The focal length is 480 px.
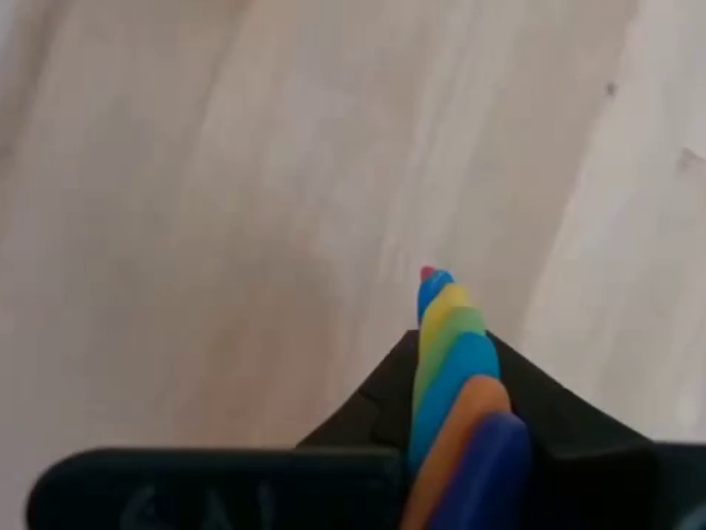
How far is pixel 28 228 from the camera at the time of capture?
0.155m

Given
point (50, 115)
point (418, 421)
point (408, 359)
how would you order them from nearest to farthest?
point (418, 421), point (408, 359), point (50, 115)

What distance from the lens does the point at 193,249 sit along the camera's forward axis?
0.541 feet

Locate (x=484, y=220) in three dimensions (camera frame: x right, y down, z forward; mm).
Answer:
(52, -18, 184)

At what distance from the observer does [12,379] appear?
15.8cm

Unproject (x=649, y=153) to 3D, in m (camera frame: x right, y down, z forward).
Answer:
(0.130, -0.049, 0.197)

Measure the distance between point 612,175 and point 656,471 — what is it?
191mm

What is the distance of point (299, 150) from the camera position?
0.553 ft

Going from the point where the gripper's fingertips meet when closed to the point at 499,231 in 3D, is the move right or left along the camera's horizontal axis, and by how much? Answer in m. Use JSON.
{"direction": "right", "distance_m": 0.039}

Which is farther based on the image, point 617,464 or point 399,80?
point 399,80

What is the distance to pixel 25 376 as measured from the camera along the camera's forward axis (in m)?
0.158

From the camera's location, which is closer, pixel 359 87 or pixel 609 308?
pixel 359 87

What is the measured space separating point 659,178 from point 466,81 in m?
0.100

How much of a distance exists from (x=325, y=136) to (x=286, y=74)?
0.024 meters

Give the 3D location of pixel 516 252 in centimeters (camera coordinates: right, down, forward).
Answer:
(6.7, -0.5, 18.8)

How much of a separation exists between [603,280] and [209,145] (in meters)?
0.167

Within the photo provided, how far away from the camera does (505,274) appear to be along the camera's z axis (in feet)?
0.618

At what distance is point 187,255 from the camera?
16.5 centimetres

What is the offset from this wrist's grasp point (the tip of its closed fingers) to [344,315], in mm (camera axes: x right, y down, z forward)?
(-22, 0, 69)

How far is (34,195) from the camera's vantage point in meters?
0.154

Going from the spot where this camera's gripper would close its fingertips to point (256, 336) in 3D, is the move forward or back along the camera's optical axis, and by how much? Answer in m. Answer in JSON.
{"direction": "forward", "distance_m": 0.064}

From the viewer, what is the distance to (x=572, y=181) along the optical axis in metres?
0.191

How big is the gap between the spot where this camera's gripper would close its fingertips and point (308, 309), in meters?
0.075

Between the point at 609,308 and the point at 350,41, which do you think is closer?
the point at 350,41

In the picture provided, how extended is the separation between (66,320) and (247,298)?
0.185 ft

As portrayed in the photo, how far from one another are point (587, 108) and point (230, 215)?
149 millimetres

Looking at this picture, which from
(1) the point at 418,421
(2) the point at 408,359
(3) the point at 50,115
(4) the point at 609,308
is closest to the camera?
(1) the point at 418,421
